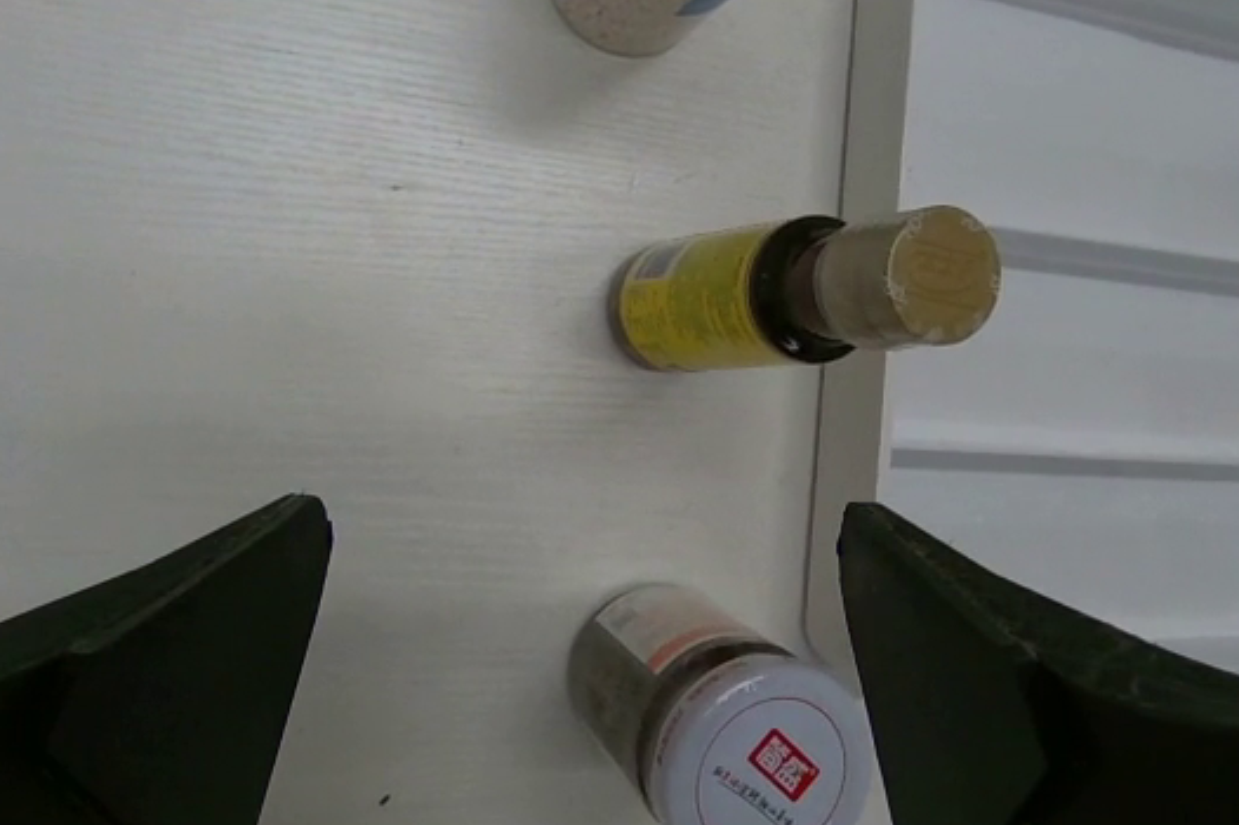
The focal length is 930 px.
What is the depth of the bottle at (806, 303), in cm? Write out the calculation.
Physical size ~ 3.4 cm
Edges: (799, 220), (811, 361)
Size in the image = sqrt((811 - 799)**2 + (361 - 220)**2) = 142 px
Distance = focal length * physical size / size in the image = 930 * 3.4 / 142 = 22.3 cm
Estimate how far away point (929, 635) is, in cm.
10.8
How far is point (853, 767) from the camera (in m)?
0.248
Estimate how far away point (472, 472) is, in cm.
30.6
